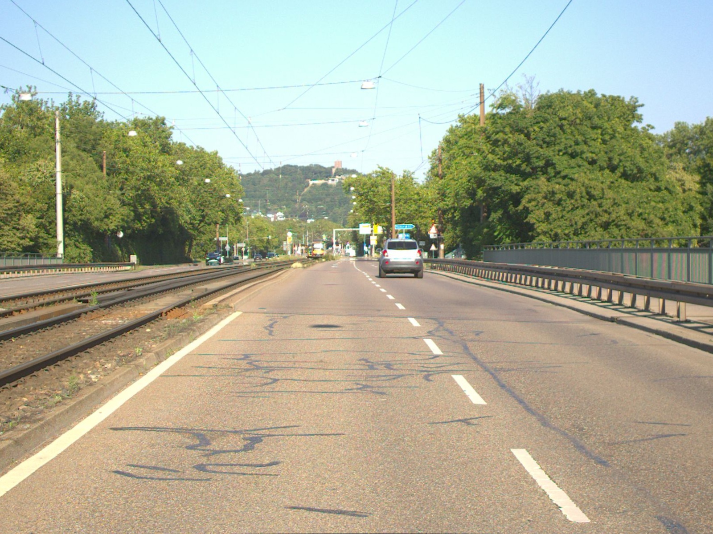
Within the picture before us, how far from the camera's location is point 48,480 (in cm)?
978

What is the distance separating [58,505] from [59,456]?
1.97 metres

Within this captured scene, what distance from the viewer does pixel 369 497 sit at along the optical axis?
30.3 ft

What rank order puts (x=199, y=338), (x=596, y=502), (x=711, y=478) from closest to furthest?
(x=596, y=502) → (x=711, y=478) → (x=199, y=338)

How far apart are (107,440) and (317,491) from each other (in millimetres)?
2715

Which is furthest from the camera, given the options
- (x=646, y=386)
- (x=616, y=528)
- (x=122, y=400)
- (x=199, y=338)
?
(x=199, y=338)

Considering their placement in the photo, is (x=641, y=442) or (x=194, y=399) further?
(x=194, y=399)

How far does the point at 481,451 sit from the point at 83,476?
2.98 m

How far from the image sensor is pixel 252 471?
400 inches

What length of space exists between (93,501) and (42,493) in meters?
0.39

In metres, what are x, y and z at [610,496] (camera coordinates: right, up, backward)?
(1.54, -1.39, -9.27)

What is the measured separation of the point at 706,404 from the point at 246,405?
430 cm

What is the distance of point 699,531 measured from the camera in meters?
8.30

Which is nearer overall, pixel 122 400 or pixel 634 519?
pixel 634 519

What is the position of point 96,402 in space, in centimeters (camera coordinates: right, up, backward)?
(-226, -116, -1325)

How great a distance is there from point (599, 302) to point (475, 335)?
31.2 feet

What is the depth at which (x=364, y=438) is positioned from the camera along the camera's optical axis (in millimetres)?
11815

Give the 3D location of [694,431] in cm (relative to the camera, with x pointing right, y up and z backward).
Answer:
(272, -132, -1228)

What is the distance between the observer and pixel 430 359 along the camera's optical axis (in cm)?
1906

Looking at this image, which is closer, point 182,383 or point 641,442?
point 641,442

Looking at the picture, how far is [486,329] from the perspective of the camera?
2500 cm

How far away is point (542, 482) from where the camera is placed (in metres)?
9.85

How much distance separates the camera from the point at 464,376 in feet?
55.9
